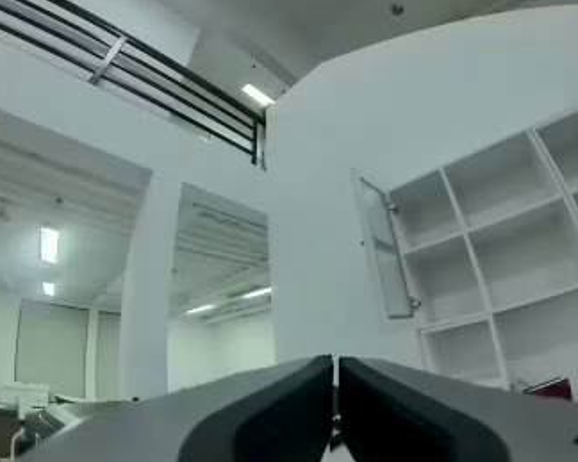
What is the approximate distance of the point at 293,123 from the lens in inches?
97.66

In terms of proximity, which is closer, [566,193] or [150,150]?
[566,193]

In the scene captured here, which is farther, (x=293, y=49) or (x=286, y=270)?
(x=293, y=49)

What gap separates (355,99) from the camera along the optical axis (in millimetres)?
1942

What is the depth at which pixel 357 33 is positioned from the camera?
3.744 meters

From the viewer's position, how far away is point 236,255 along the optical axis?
3.790 m

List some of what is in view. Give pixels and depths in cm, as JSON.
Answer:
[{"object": "door", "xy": [384, 247], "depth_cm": 99.4}]

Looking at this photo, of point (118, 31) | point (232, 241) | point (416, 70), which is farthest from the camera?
point (232, 241)

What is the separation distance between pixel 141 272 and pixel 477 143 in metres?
1.967

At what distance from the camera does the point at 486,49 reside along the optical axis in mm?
1206

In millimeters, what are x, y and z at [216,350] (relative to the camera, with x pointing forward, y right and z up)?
(7019, -2014, -3229)

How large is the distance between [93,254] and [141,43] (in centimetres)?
270.4

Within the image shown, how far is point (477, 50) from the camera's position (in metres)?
1.250

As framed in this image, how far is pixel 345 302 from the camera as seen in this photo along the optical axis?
154.7 centimetres

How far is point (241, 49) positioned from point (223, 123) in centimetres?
185.6

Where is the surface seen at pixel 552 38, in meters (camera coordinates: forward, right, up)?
(0.890, 1.477, 1.140)

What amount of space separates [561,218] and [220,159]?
88.98 inches

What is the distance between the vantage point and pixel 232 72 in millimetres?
3871
